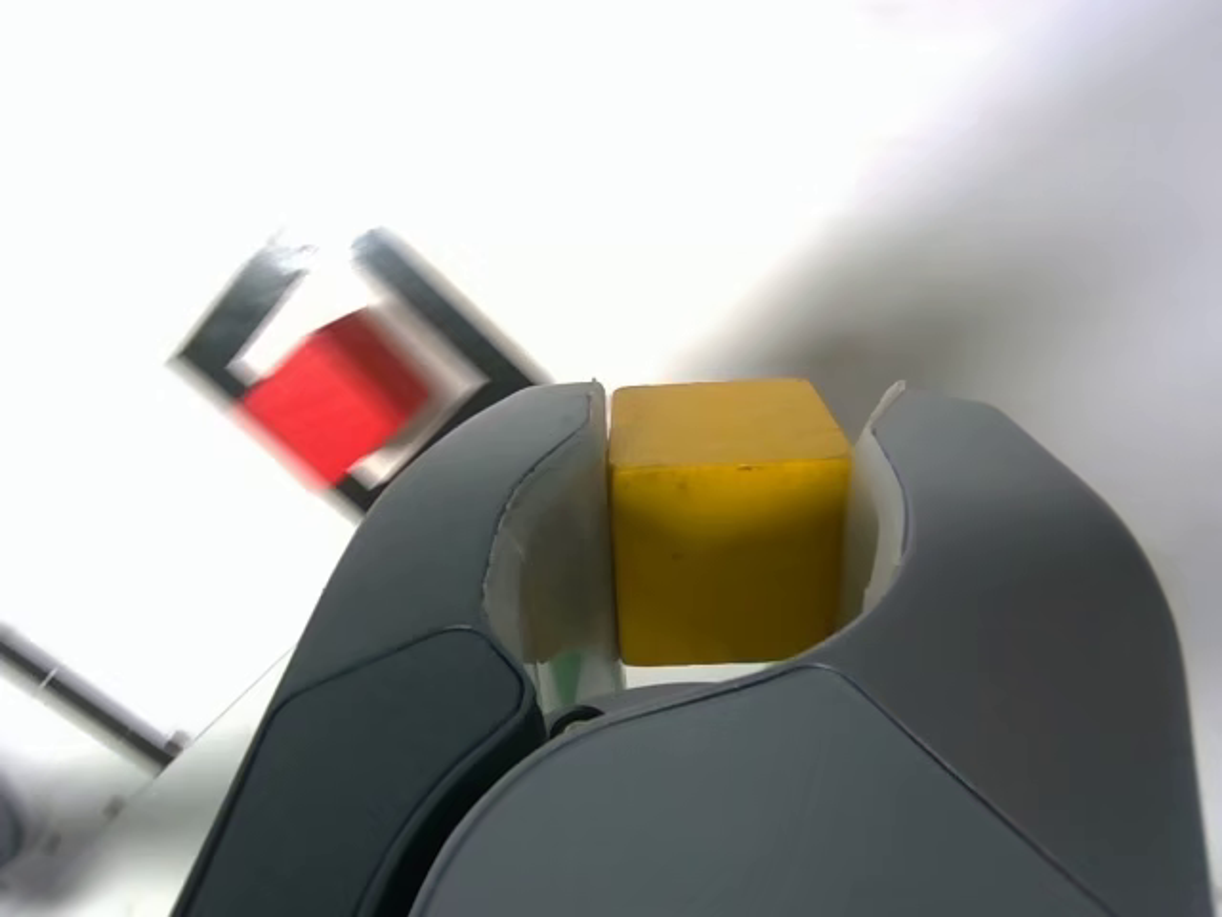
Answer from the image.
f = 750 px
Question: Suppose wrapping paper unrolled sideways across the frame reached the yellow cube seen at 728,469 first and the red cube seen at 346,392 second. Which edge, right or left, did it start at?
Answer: Right

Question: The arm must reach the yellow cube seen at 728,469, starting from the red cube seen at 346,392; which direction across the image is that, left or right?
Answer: Right

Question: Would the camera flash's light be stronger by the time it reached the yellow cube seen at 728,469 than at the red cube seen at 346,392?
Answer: Yes

